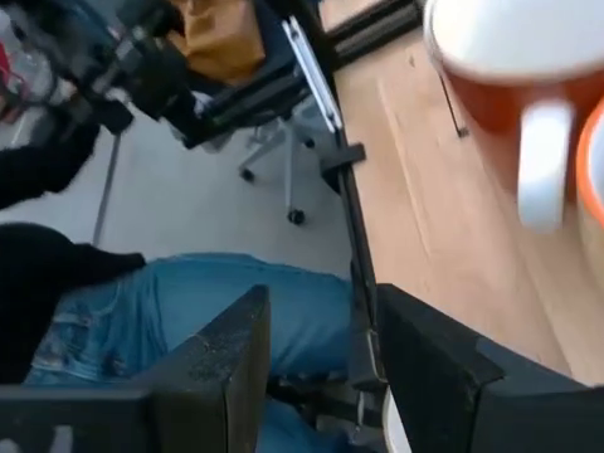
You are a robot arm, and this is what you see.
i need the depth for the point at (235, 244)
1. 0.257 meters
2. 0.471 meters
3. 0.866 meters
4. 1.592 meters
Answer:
4. 1.592 meters
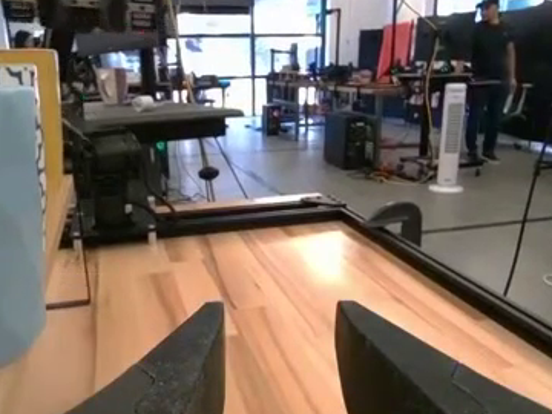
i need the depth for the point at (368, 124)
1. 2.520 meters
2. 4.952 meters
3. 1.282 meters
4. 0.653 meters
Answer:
2. 4.952 meters
